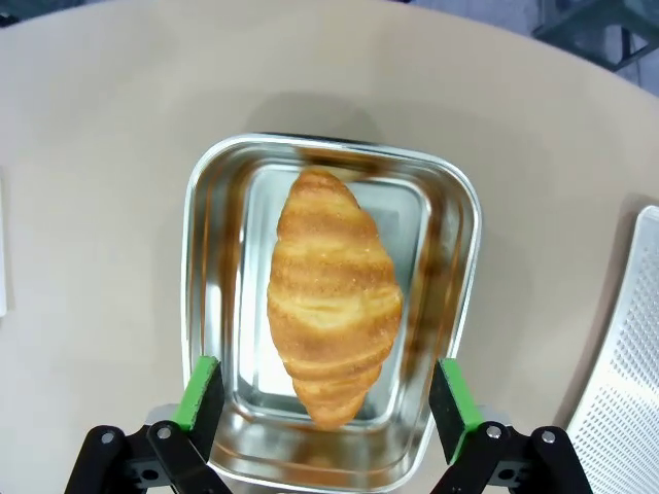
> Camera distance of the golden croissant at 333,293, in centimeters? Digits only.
16.7
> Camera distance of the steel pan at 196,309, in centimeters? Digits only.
17.3
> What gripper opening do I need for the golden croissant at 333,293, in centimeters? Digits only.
6.8
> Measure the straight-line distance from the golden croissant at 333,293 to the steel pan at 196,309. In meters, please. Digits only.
0.068
